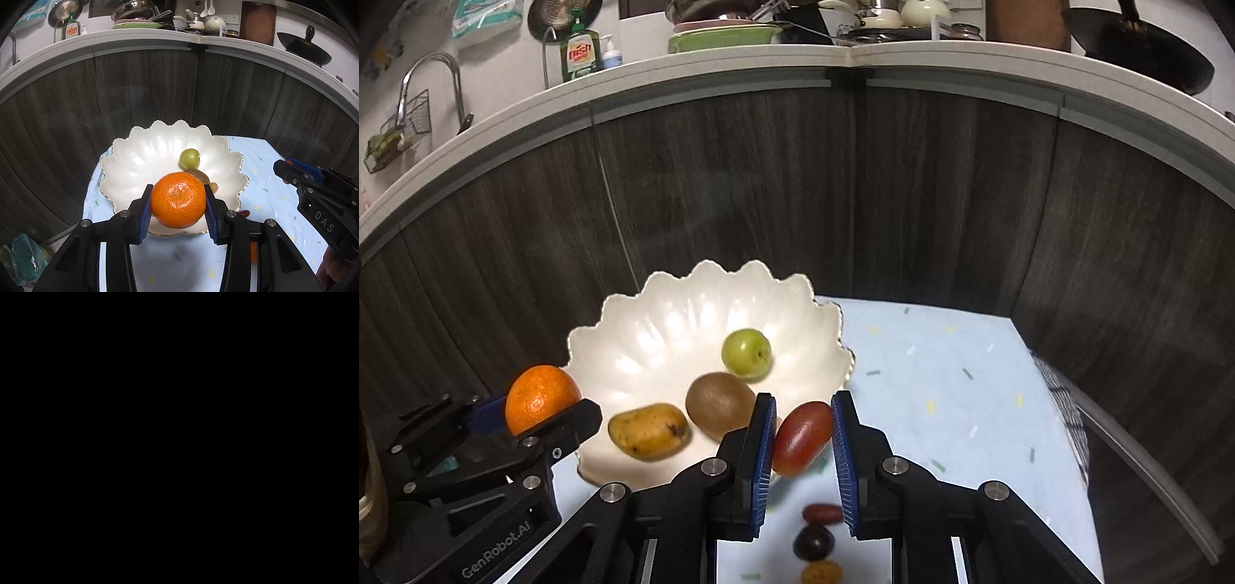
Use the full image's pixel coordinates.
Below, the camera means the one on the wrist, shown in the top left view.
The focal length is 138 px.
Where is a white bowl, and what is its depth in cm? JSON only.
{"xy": [139, 162], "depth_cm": 31.7}
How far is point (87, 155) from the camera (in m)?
0.410
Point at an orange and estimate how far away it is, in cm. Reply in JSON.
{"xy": [178, 199], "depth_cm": 8.8}
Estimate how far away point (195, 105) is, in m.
0.670
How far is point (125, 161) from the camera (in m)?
0.291
